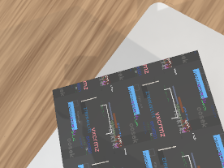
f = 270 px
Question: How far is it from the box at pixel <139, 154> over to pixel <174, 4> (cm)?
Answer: 23 cm

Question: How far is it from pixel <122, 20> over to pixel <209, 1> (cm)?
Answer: 12 cm

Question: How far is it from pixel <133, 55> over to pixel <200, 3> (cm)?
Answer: 12 cm

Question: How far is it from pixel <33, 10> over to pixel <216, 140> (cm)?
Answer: 34 cm

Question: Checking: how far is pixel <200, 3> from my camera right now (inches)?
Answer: 15 in

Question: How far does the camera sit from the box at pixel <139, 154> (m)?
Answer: 0.24 m

